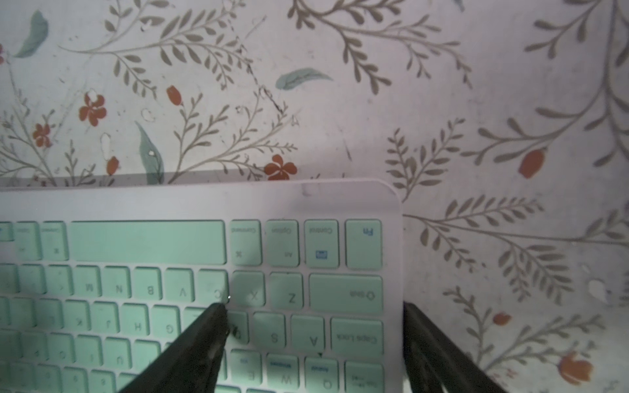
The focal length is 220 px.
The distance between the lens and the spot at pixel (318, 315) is 3.7 in.
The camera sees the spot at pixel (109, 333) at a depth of 4.4 in.
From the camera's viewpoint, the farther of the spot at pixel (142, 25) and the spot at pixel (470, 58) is the spot at pixel (142, 25).
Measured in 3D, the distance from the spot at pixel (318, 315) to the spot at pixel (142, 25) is 6.0 in.
